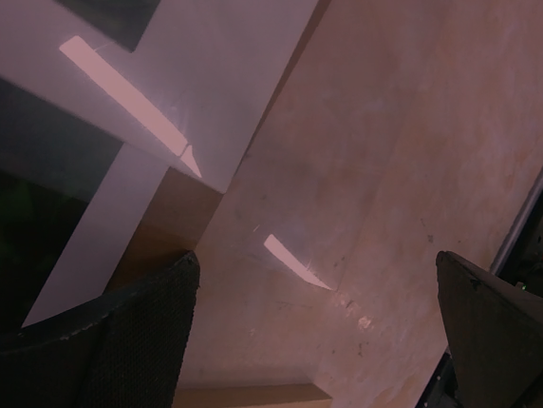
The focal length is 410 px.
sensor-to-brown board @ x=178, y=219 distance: 14.6 centimetres
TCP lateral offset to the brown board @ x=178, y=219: left: 4.9 centimetres
